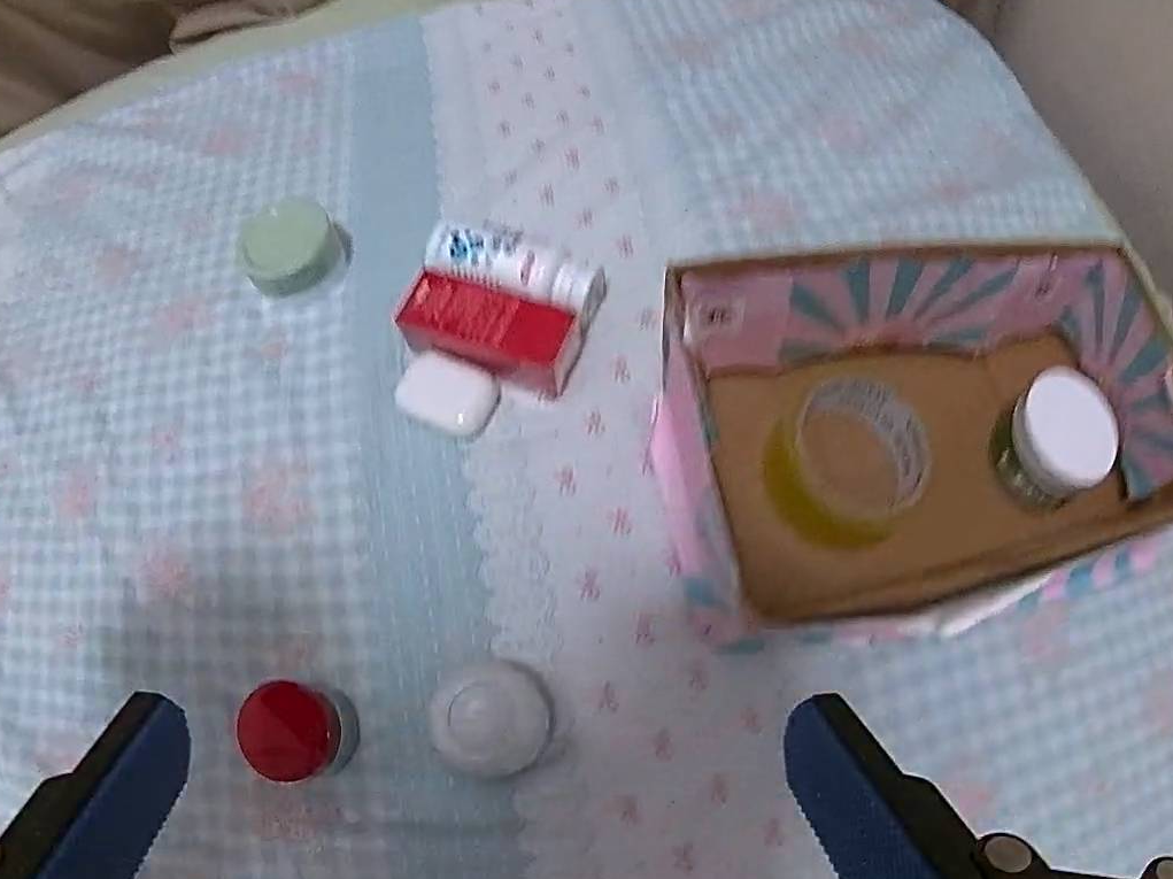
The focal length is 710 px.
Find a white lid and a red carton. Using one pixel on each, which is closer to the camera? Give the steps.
White lid: at (491, 712), depth ~ 32.5 cm
Red carton: at (523, 339), depth ~ 38.8 cm
Comparison: 32.5 < 38.8
Closer to the camera: white lid
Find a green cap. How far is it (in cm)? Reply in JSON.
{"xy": [286, 246], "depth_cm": 43.9}
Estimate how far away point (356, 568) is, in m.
0.390
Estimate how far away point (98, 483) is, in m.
0.436
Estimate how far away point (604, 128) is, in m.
0.480
